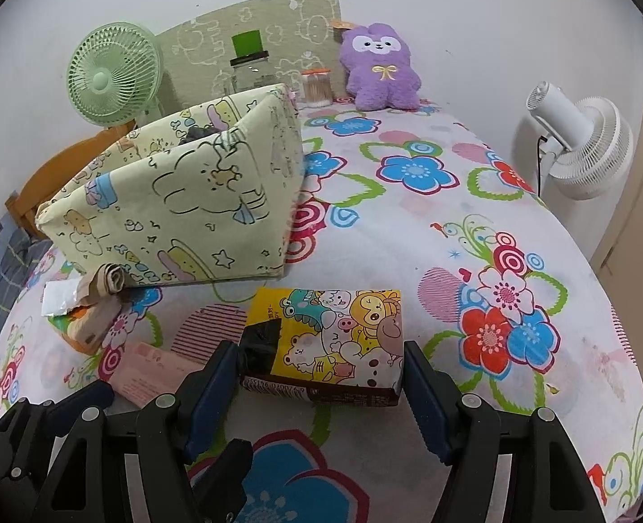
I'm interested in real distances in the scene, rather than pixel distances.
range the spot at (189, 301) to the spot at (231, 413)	8.9 cm
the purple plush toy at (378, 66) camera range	39.8 cm
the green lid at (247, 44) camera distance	36.7 cm
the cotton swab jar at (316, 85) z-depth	46.9 cm
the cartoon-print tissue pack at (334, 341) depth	11.0 cm
